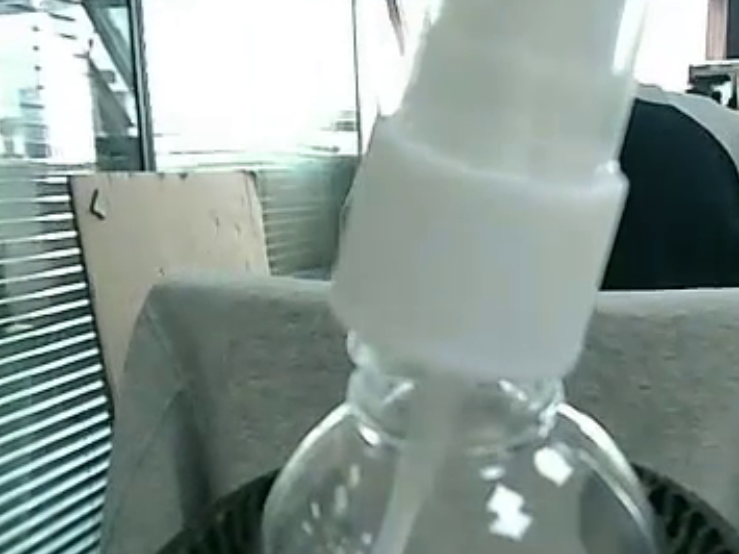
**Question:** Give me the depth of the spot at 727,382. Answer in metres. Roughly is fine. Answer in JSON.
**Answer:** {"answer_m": 0.41}

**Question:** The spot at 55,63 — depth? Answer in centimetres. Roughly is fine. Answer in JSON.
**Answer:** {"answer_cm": 130}

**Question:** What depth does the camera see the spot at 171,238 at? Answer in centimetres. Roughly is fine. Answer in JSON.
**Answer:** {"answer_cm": 129}

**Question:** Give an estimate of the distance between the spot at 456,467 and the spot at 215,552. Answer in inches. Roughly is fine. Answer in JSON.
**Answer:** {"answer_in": 1}

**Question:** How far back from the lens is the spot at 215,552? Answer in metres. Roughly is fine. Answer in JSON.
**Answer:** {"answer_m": 0.11}

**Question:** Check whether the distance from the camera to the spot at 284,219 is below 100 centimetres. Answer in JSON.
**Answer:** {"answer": false}

